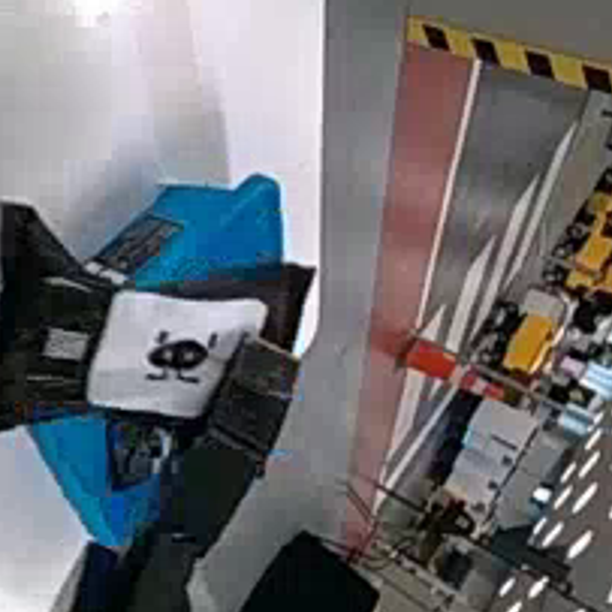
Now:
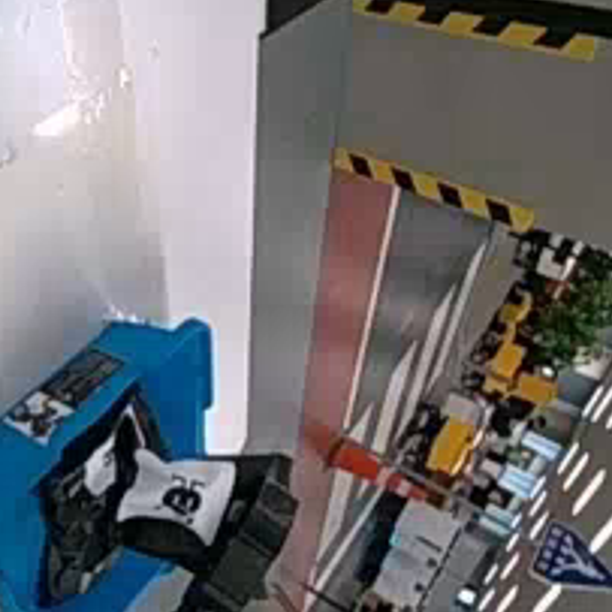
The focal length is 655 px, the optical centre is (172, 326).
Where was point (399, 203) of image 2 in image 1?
[478, 85]
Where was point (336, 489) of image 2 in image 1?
[407, 389]
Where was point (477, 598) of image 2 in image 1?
[553, 496]
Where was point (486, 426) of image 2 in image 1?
[569, 323]
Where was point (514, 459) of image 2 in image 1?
[597, 357]
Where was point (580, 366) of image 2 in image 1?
out of view
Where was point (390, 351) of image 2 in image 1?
[465, 248]
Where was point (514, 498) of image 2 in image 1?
[595, 398]
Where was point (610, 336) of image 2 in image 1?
out of view
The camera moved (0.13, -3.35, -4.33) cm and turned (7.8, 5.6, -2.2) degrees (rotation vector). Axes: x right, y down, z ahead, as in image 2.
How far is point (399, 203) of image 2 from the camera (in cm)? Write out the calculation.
Same point in image 1: (478, 85)
Lens distortion: small
Without the rotation = (478, 85) rotated by (-7.8, -5.6, 2.2) degrees = (400, 199)
Shift in y = 199 - 203 = -4 px, too small to triangulate
Depth: about 362.5 cm
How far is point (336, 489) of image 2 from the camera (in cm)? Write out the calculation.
Same point in image 1: (407, 389)
Lens distortion: small
Without the rotation = (407, 389) rotated by (-7.8, -5.6, 2.2) degrees = (337, 485)
Shift in y = 485 - 489 = -4 px, too small to triangulate
Depth: about 527.1 cm
